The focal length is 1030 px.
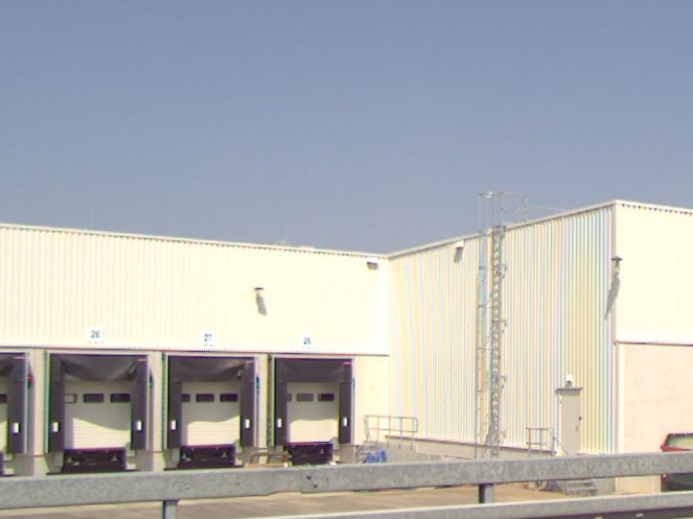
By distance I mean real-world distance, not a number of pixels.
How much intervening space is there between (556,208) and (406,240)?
35.7 ft

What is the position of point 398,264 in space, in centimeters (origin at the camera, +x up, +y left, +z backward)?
(-18, -222, -4331)

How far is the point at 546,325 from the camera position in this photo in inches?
1295

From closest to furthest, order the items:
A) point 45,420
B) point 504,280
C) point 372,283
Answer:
1. point 504,280
2. point 45,420
3. point 372,283

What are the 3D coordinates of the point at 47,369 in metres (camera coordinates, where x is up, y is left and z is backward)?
(-3.78, 10.15, -38.63)

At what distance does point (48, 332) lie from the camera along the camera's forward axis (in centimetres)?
3945

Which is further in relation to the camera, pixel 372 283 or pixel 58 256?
pixel 372 283

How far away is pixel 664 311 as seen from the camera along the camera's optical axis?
3058 centimetres

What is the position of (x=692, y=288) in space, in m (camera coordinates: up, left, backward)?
(-0.81, -10.80, -31.10)

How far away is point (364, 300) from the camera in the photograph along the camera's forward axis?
1743 inches

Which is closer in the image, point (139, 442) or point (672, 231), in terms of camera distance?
point (672, 231)

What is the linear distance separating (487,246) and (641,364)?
8583 millimetres

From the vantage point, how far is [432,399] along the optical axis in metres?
40.0

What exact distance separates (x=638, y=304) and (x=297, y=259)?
16.9m

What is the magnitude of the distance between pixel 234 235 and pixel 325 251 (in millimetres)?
3756

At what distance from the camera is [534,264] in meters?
33.8

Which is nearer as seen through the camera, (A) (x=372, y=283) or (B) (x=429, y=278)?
(B) (x=429, y=278)

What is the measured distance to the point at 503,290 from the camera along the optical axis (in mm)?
35495

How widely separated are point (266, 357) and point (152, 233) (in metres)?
6.09

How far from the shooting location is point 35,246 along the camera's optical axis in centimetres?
3960

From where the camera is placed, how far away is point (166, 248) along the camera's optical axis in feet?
136

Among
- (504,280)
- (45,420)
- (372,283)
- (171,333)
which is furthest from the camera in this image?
(372,283)

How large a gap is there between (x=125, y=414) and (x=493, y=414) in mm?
13912
